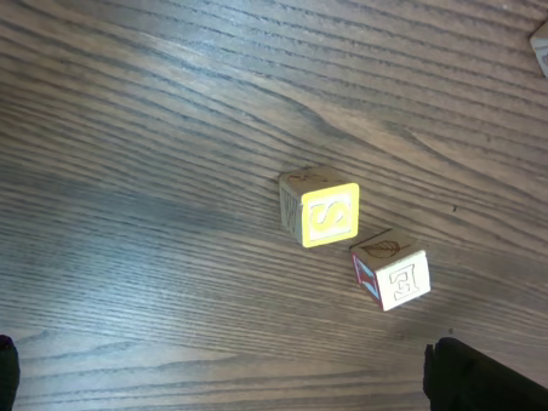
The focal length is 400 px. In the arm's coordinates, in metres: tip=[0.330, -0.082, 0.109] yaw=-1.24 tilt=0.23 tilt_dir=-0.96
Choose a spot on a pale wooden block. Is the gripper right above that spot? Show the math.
Pale wooden block: at (389, 256)
Where the gripper would land: (165, 197)
Gap right in the image ≈ 0.120 m
Gap up in the image ≈ -0.034 m
Image right, in the arm's axes = (cos(yaw), sin(yaw)) = (cos(-1.24), sin(-1.24)) = (0.325, -0.946)
Image up, in the arm's axes = (-sin(yaw), cos(yaw)) = (0.946, 0.325)
Move = gap right · image right + gap up · image up = 0.120 · (0.325, -0.946) + (-0.034) · (0.946, 0.325) = (0.007, -0.125) m
Target = tip + move = (0.330, -0.082) + (0.007, -0.125) = (0.337, -0.207) m
Length of the move = √(0.007² + (-0.125)²) = 0.125 m
Lined up (within 0.02 m)? 0.125 ≥ 0.02, so no
